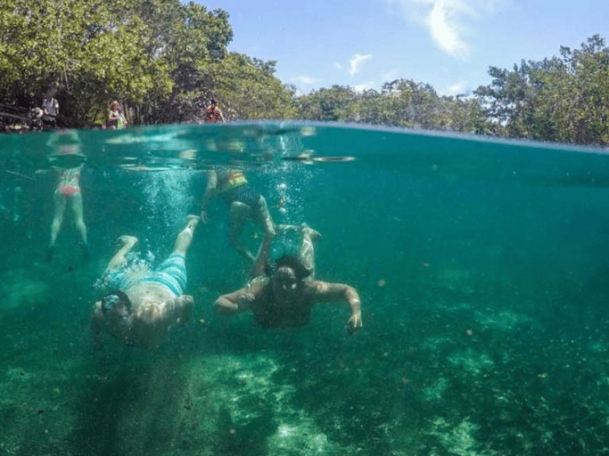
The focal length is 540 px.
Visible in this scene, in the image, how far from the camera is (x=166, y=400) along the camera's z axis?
10.5m

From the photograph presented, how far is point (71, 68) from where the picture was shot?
2093 centimetres

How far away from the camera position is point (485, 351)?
47.2 ft

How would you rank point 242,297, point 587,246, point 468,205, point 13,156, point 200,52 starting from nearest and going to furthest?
point 242,297 < point 13,156 < point 468,205 < point 200,52 < point 587,246

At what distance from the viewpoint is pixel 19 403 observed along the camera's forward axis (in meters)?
10.3

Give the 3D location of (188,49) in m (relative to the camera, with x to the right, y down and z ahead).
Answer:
(-6.85, -10.56, 31.87)

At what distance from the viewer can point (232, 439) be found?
29.2 feet

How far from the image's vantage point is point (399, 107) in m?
63.4

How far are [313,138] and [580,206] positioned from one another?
1668 cm

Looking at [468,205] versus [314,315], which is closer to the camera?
[314,315]

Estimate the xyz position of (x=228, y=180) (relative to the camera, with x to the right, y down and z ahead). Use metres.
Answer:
(-2.58, -1.62, 18.38)

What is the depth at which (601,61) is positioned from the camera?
1364 inches

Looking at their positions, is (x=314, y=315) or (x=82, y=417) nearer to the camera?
(x=82, y=417)

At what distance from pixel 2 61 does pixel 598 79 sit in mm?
28031

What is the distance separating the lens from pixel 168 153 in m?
15.1

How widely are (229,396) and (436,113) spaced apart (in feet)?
191

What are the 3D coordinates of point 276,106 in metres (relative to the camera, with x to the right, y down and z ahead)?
(-2.11, -9.30, 41.24)

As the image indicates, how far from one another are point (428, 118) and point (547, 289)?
31.3m

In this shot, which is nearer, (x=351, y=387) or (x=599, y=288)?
(x=351, y=387)

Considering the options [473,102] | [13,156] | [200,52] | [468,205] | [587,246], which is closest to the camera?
[13,156]

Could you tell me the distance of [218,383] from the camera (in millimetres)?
10566

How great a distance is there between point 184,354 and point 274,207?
1491cm

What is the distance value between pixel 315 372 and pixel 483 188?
12916 millimetres
